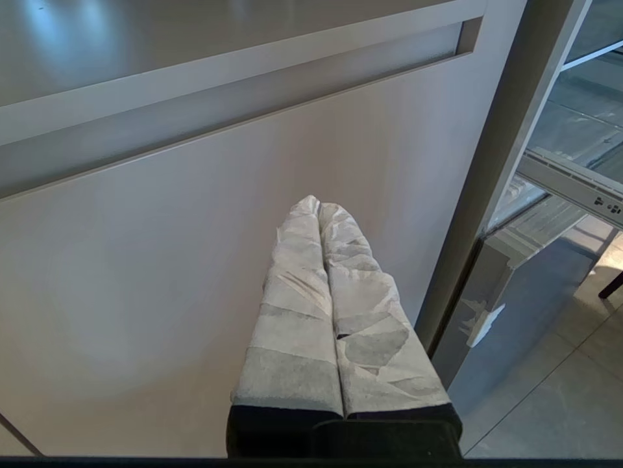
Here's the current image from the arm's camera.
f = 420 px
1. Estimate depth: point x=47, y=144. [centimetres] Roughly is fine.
Point x=47, y=144 sits about 18 cm away.
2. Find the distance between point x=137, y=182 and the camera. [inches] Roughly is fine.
About 8 in from the camera.
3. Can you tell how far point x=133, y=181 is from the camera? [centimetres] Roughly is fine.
20 cm or so.
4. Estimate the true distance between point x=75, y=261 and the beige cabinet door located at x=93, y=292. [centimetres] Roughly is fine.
~2 cm
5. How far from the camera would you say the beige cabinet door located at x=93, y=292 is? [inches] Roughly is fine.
Depth: 8 in.
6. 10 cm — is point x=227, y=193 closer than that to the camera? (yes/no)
No.
